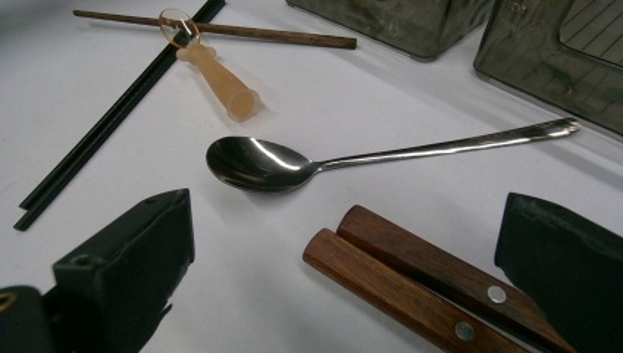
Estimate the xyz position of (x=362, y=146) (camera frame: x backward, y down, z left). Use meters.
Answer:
(-0.167, -0.016, -0.027)

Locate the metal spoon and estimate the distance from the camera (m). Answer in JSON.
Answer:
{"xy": [294, 166], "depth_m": 0.155}

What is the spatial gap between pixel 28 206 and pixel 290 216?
138mm

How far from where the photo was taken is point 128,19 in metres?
0.275

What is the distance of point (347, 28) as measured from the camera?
239mm

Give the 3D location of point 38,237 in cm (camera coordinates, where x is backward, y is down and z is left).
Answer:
(-15.3, 3.0, 13.2)

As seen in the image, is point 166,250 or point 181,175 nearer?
point 166,250

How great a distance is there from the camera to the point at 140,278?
0.060 metres

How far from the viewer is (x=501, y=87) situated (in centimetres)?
18.3

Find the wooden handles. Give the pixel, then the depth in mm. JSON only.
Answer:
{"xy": [412, 277], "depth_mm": 117}

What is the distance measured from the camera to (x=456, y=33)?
205 mm

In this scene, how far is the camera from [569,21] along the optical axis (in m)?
0.145

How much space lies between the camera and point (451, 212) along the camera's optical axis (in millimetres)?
138

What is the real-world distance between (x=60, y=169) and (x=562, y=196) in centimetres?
25.2

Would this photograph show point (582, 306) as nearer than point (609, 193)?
Yes

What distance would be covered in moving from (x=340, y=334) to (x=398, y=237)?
4.1 cm

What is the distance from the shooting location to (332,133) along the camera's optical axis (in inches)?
6.89

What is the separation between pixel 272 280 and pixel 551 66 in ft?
0.561

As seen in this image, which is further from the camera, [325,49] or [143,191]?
[325,49]
